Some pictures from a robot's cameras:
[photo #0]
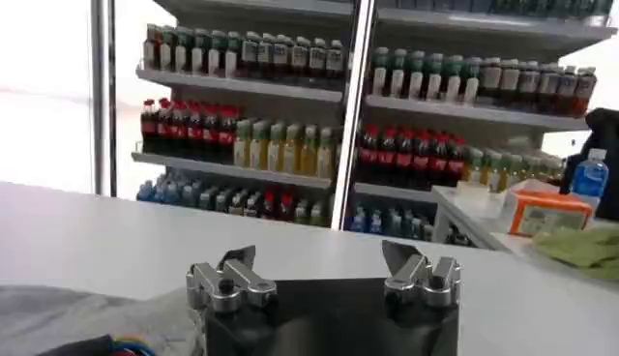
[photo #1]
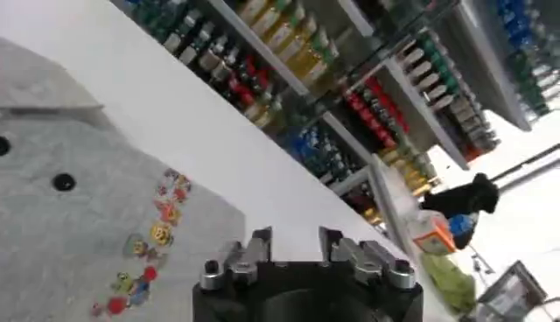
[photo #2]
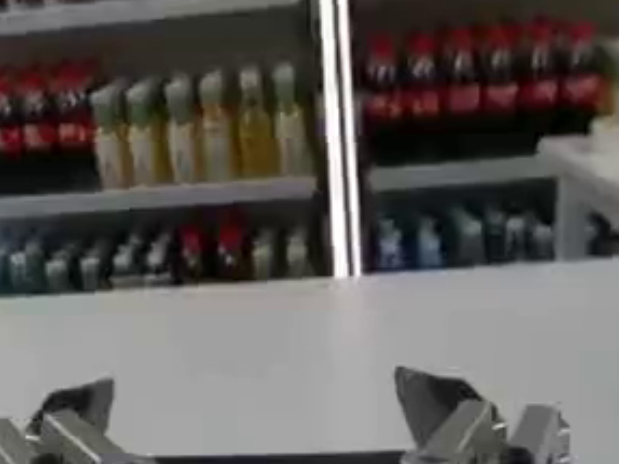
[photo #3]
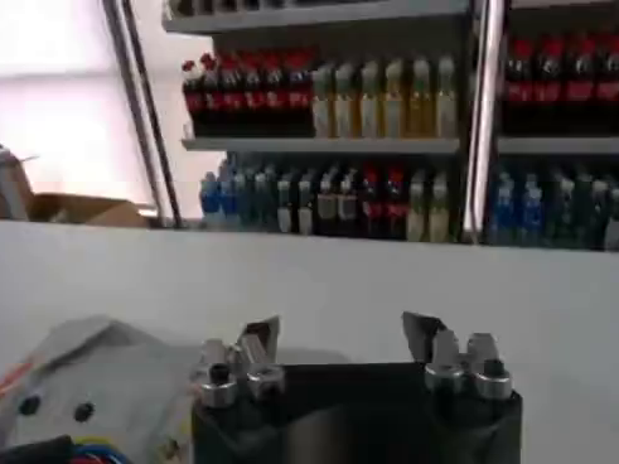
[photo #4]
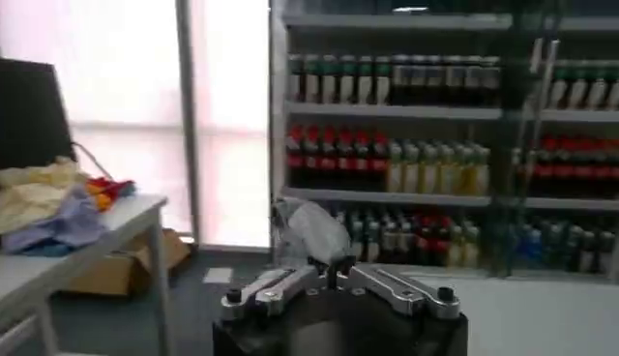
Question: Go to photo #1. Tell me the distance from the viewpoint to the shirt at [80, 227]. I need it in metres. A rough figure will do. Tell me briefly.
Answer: The shirt at [80, 227] is at a depth of 0.2 metres.

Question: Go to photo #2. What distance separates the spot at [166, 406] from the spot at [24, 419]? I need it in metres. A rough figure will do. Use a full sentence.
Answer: As the crow flies, the spot at [166, 406] to the spot at [24, 419] is 0.1 metres.

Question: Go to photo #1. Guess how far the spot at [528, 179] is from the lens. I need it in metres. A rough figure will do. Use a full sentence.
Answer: The spot at [528, 179] appears at a camera distance of 2.1 metres.

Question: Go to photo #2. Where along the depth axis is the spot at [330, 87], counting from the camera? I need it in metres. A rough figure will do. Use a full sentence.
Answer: From the lens, the spot at [330, 87] is about 1.2 metres away.

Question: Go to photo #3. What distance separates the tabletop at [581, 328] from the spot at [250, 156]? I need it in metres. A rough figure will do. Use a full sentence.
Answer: The vector from the tabletop at [581, 328] to the spot at [250, 156] has a length of 1.4 metres.

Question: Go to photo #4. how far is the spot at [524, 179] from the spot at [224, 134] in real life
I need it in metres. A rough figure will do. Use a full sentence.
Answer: A straight line from the spot at [224, 134] to the spot at [524, 179] would be 1.6 metres long.

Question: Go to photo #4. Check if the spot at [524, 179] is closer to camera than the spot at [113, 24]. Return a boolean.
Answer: True

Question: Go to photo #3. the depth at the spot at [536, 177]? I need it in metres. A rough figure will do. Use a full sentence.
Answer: The photo places the spot at [536, 177] at a depth of 1.2 metres.

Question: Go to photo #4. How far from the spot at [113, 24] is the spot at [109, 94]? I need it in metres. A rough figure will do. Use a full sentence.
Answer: The actual distance between the spot at [109, 94] and the spot at [113, 24] is close to 0.4 metres.

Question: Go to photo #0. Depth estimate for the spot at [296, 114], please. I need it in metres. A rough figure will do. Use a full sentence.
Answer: From the lens, the spot at [296, 114] is about 1.6 metres away.

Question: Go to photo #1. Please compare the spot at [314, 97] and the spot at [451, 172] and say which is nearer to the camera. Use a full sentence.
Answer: Between the spot at [314, 97] and the spot at [451, 172], the one that comes first in depth is the spot at [314, 97].

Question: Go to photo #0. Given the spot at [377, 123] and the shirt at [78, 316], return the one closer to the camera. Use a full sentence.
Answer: Of the spot at [377, 123] and the shirt at [78, 316], the camera is closer to the shirt at [78, 316].

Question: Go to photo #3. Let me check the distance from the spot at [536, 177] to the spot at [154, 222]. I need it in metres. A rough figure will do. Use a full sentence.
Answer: The real-world distance between the spot at [536, 177] and the spot at [154, 222] is approximately 2.0 metres.

